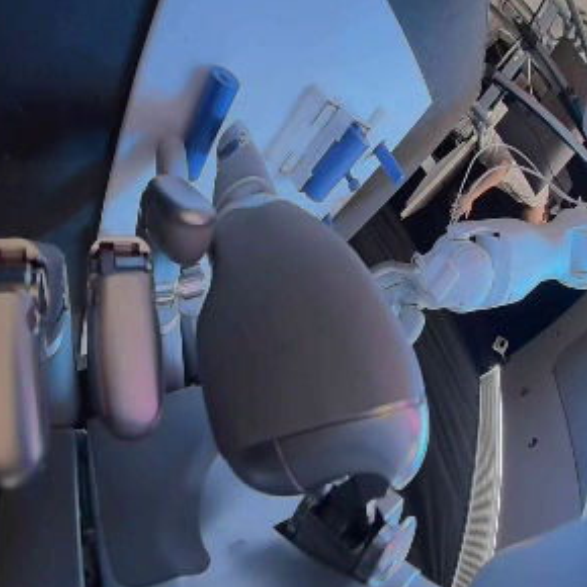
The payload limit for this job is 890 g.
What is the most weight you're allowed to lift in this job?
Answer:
I'm allowed to lift up to 890 g.
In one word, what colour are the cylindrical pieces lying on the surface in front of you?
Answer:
Blue
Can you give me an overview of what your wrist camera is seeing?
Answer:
Parts of a jointed robotic hand fill much of the view, over a pale work surface with a few cylindrical pieces lying on it. On the right there is what looks like another robot arm or hand, with cables and framework behind it.
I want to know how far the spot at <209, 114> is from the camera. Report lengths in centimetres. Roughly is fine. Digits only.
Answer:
10
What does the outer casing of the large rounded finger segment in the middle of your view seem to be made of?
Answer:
Smooth, hard plastic or metal
